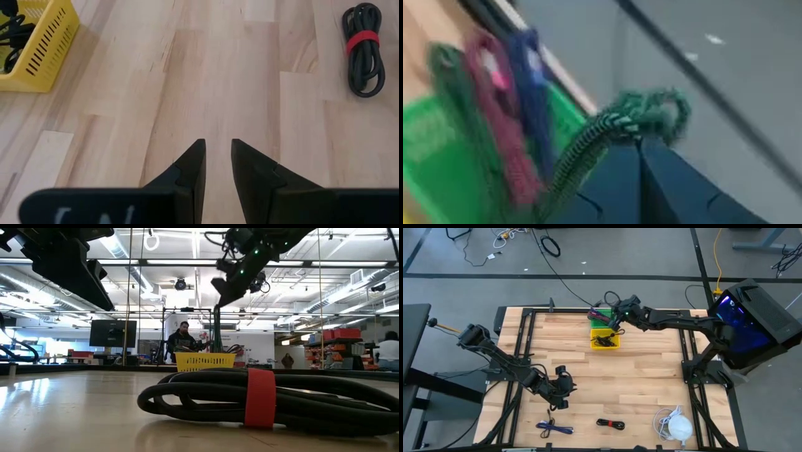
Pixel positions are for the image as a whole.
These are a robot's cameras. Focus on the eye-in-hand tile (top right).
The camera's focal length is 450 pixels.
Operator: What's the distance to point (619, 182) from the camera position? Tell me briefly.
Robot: It's 8.0 centimeters away.
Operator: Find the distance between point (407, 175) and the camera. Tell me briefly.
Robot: 24.8 centimeters, roughly.
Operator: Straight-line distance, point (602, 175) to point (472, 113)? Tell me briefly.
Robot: Around 20.1 centimeters.
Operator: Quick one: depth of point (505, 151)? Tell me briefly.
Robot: 26.5 centimeters.
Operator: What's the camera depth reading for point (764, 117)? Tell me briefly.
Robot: Approximately 164.5 centimeters.
